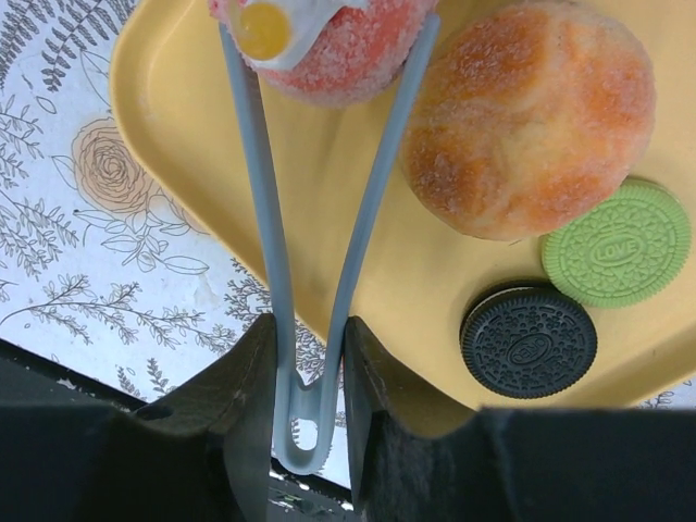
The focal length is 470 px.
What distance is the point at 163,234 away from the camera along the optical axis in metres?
0.194

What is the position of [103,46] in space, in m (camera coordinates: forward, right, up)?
(0.168, -0.091, 0.080)

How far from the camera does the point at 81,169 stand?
188 mm

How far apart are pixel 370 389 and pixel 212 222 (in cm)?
11.3

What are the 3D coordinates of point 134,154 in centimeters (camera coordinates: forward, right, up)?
(16.6, -7.8, 3.9)

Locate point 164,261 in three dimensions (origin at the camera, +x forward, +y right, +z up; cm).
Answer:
(19.9, -8.0, 0.0)

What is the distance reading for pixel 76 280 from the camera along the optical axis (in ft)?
0.686

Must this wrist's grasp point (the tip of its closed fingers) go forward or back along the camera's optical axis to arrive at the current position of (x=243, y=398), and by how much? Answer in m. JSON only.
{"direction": "back", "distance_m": 0.070}

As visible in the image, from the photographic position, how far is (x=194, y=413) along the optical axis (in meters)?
0.069

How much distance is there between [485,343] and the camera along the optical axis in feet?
0.578

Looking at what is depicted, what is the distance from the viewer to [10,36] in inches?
6.72

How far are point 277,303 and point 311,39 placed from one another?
7.5 cm

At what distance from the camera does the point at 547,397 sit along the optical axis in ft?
0.639

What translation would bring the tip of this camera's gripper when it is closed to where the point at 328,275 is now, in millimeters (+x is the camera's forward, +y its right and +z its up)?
(39, 4, 14)

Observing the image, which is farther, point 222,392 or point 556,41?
point 556,41

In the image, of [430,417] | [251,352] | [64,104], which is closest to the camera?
[430,417]

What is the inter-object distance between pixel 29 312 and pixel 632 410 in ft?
0.843

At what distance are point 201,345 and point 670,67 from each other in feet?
0.660

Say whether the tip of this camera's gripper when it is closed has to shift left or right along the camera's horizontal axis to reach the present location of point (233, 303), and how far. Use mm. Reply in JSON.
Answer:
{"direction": "left", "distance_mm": 38}

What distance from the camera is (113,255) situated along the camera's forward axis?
201 millimetres

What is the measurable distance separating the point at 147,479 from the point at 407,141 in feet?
0.387

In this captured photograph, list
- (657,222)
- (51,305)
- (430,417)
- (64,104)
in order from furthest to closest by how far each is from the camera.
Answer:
(51,305)
(64,104)
(657,222)
(430,417)

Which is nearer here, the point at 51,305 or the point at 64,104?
the point at 64,104

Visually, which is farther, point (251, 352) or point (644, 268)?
point (644, 268)

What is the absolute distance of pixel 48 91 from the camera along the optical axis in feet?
0.581

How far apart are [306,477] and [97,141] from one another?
0.185 metres

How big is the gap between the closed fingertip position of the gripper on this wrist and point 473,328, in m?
0.063
